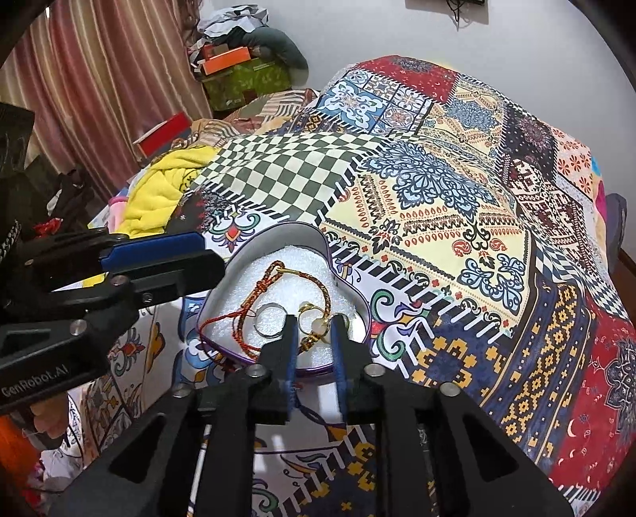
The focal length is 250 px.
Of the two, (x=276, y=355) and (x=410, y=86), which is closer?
(x=276, y=355)

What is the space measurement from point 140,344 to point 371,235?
0.204 meters

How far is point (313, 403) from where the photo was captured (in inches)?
5.07

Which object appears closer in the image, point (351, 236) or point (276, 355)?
point (276, 355)

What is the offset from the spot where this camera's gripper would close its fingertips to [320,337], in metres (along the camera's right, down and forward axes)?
(0.005, 0.005, 0.003)

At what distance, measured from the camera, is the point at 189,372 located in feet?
0.465

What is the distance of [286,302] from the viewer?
0.147 meters

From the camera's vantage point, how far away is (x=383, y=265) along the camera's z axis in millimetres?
165

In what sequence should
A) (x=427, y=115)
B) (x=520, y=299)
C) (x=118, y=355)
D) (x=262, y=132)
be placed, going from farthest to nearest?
(x=262, y=132)
(x=427, y=115)
(x=118, y=355)
(x=520, y=299)

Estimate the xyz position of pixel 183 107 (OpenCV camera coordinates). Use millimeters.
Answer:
(-896, -1096, 1307)

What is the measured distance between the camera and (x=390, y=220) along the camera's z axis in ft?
0.572

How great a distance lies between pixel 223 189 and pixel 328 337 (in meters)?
0.191

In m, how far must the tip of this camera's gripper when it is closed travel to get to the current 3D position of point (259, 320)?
0.034

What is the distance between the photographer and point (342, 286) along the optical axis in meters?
0.146

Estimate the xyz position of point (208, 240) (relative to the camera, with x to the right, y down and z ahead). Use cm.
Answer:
(-9.1, -2.0, 20.6)

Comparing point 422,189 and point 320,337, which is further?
point 422,189

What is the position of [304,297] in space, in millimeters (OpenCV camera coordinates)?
(-4, 21, 147)

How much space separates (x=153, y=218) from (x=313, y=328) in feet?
1.289

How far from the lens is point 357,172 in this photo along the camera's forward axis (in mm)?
202

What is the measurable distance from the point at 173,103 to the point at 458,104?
172.8 cm

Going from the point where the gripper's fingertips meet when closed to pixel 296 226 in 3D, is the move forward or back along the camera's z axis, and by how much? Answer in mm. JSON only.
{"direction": "forward", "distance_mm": 37}

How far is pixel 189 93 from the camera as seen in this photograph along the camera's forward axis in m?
1.259

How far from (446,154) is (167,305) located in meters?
0.349

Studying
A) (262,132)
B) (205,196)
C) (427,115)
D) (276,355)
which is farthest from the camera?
(262,132)

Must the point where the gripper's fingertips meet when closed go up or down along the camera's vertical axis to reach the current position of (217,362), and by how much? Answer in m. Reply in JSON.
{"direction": "down", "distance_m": 0.031}

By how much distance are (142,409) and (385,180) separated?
0.263 meters

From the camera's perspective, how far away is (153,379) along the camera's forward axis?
136mm
